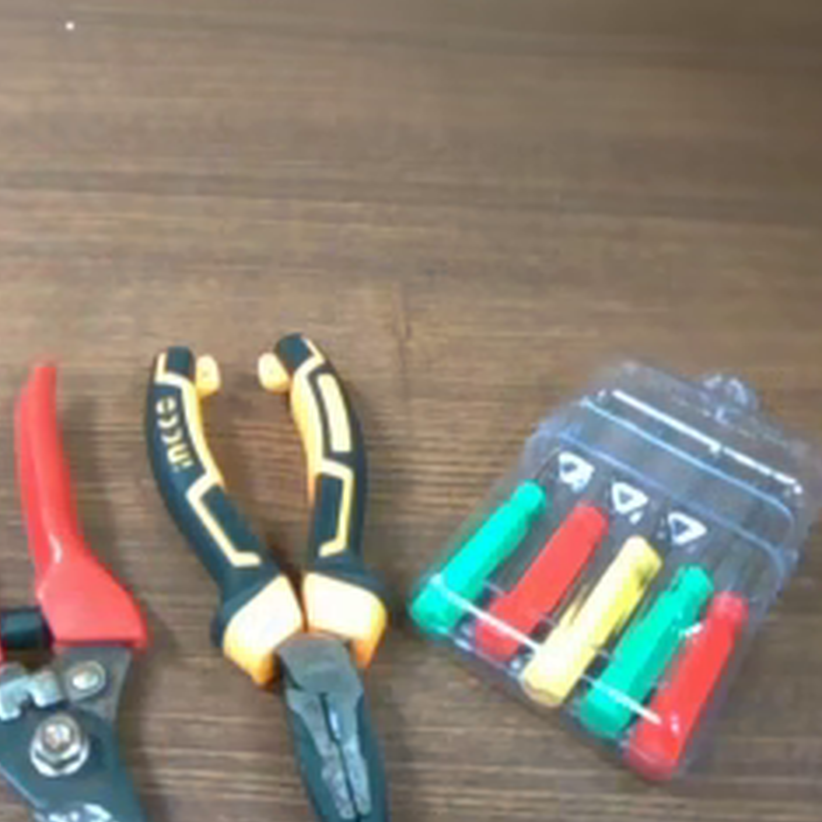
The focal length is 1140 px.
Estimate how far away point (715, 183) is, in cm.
43.6
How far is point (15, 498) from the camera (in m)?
0.303
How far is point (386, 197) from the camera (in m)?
0.418
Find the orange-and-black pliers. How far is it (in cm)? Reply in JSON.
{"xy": [36, 715], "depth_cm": 24.3}
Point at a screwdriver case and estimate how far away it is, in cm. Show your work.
Location: (596, 592)
Endpoints: (514, 465), (759, 622)
Size in pixels = √((759 − 514)² + (622 − 465)²) = 291 px
Physical size ≈ 7.2 cm
Distance = focal length × physical size / size in pixels = 1140 × 7.2 / 291 = 28.2 cm
